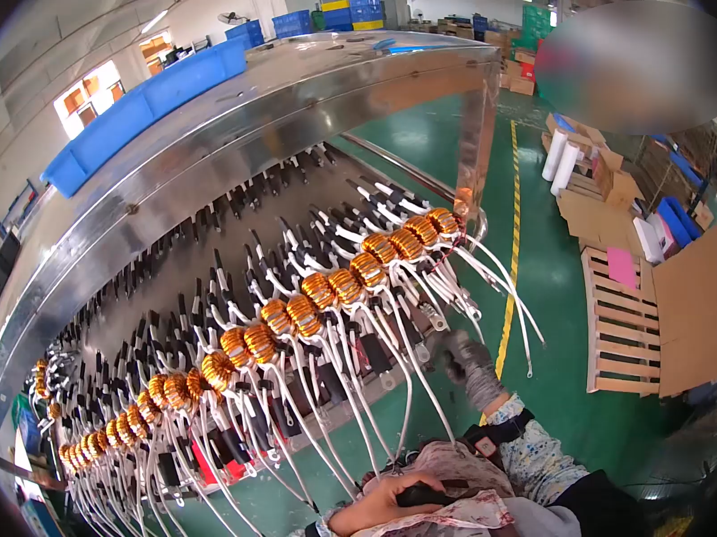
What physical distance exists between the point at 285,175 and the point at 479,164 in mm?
601

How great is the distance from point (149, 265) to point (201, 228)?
0.21 metres

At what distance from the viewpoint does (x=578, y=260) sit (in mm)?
1484

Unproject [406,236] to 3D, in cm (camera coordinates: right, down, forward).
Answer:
(8.8, -5.8, 50.0)

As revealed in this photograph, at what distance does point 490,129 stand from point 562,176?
2082mm

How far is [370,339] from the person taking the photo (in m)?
0.44

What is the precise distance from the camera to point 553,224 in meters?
1.63

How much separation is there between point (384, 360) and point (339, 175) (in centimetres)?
58.7

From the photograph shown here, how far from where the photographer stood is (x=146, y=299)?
638 millimetres

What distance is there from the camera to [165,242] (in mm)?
657

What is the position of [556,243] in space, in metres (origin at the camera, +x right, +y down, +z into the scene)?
(1.362, -0.172, 1.533)

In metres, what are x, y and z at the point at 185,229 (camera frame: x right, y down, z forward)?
(-0.535, -0.120, 0.729)

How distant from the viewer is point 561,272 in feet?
4.69

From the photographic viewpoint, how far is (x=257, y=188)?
0.78 m

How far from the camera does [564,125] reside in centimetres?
196.8

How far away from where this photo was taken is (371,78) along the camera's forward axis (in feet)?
0.62
